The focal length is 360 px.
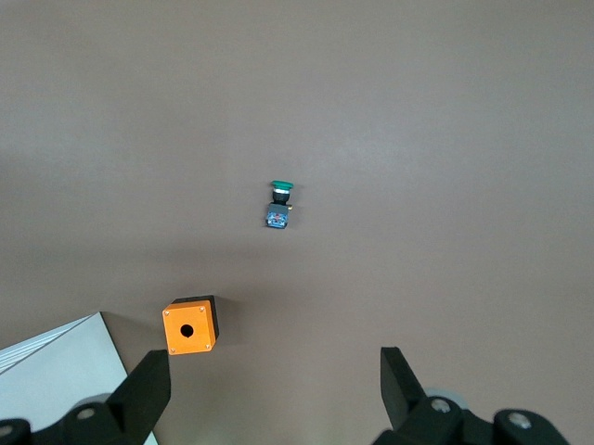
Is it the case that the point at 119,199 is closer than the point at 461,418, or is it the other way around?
the point at 461,418

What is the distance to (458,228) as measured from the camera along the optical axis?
62.9 centimetres

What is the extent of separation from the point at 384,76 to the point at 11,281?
0.753 meters

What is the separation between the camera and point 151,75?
0.606 meters

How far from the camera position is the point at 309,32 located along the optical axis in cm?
59.7

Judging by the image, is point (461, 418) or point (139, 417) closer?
point (461, 418)

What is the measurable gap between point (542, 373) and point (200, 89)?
2.618ft

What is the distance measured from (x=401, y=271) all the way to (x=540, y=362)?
31.2 centimetres

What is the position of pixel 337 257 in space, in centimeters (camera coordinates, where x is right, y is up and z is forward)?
(6.8, -5.9, 63.6)

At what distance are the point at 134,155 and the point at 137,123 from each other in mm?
54

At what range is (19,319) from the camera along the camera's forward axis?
0.650 metres

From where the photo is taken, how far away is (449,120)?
610 mm

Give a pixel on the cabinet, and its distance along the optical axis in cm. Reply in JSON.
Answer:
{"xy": [55, 357], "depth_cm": 50.4}

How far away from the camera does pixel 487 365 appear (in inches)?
25.77

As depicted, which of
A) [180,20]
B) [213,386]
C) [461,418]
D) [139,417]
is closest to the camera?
[461,418]

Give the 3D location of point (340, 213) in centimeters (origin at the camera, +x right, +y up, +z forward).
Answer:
(7.2, 1.8, 62.8)

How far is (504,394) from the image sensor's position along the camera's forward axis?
2.167 ft

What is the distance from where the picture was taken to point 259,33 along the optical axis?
59.7cm
